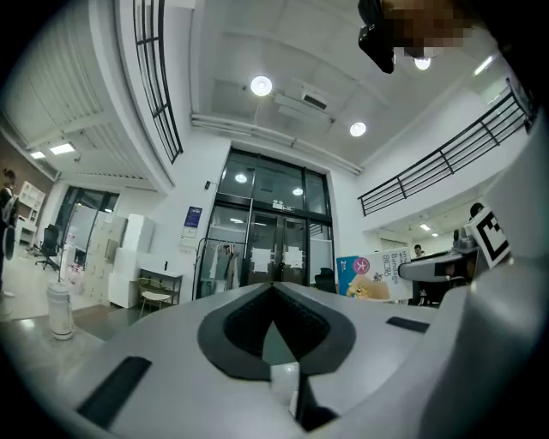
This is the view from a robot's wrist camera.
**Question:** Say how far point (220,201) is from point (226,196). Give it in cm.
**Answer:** My estimate is 20.2 cm.

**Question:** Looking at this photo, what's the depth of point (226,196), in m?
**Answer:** 2.948 m from the camera.

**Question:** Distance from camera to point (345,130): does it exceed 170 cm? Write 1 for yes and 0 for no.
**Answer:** 1

